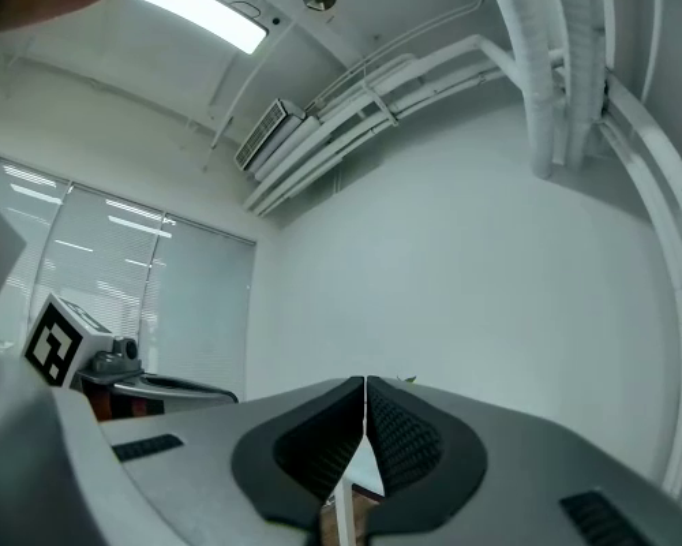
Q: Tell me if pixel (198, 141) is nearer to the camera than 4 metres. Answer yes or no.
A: yes
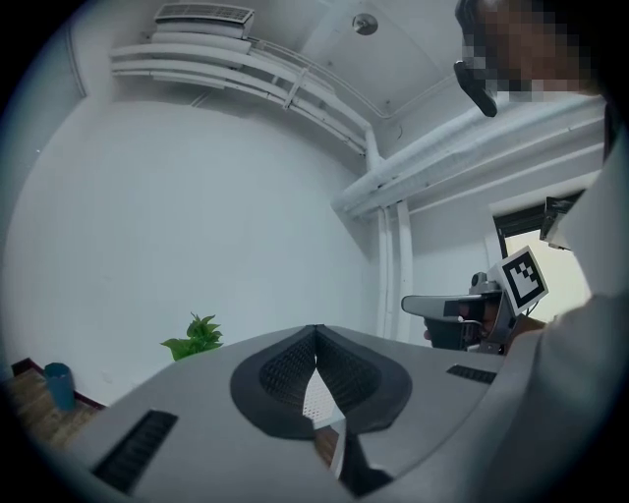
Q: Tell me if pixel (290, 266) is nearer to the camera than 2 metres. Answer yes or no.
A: yes
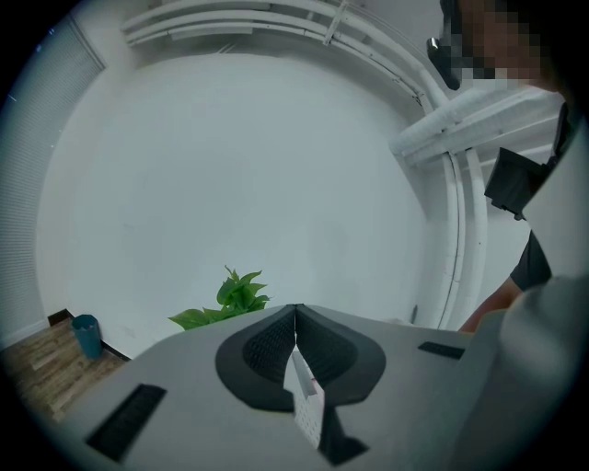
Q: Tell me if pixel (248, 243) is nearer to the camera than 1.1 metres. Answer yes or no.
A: yes
